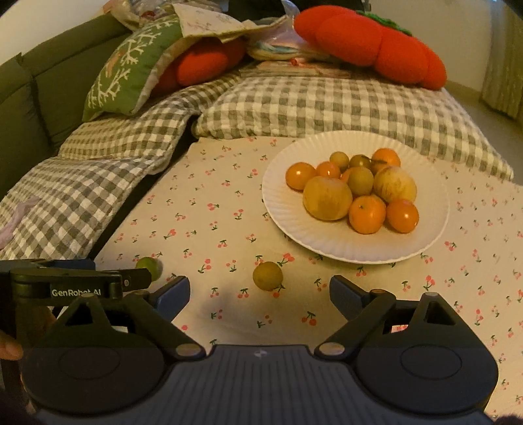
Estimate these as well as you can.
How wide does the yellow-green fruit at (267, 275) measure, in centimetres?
2.9 centimetres
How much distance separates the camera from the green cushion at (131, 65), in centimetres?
38.1 centimetres
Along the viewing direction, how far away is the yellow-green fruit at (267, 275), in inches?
8.5 inches
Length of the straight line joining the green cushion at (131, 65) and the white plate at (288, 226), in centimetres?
47.3 centimetres
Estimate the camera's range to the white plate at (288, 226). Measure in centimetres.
22.4 centimetres
